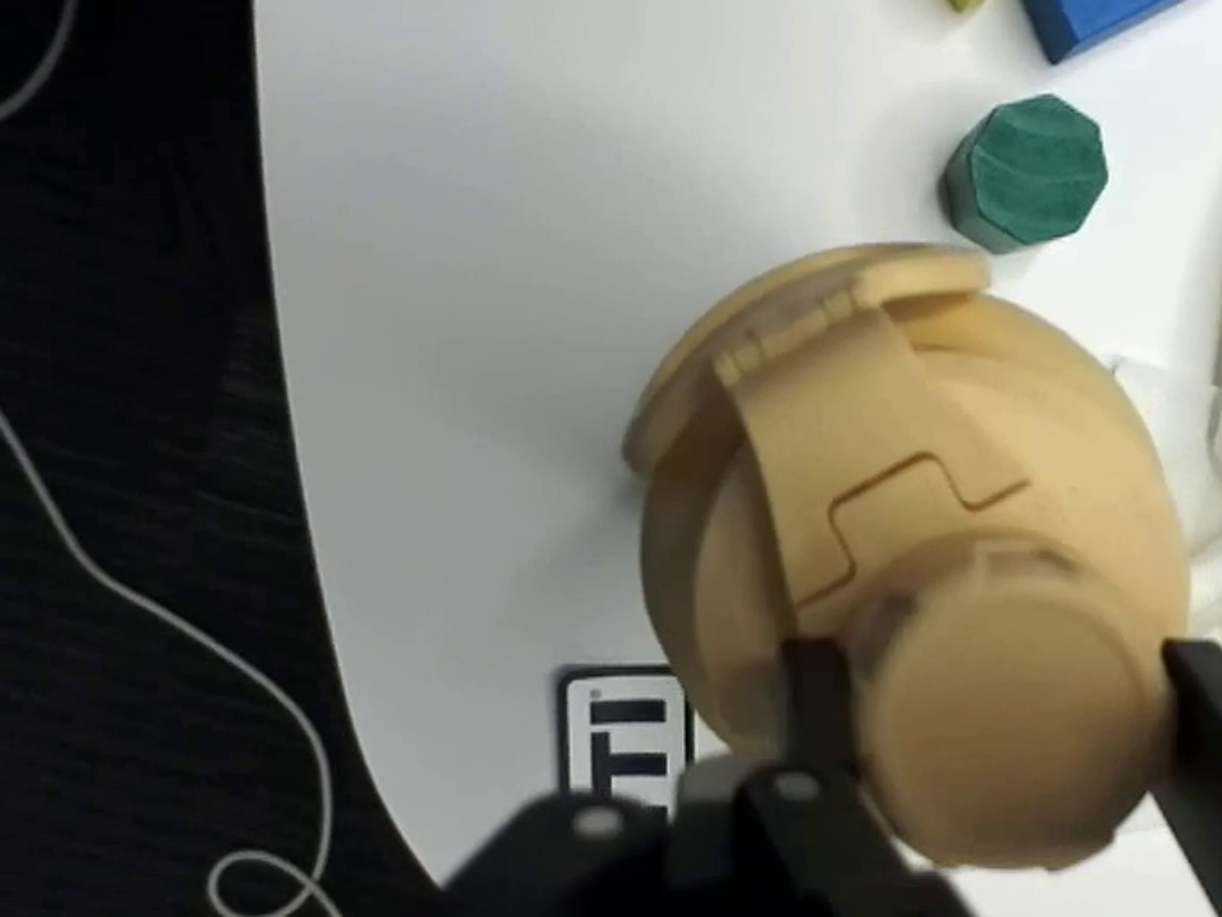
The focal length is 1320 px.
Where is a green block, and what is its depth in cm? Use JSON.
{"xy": [1021, 189], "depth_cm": 37.7}
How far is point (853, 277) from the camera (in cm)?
18.2
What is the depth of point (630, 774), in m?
0.448
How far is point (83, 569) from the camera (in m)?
1.260
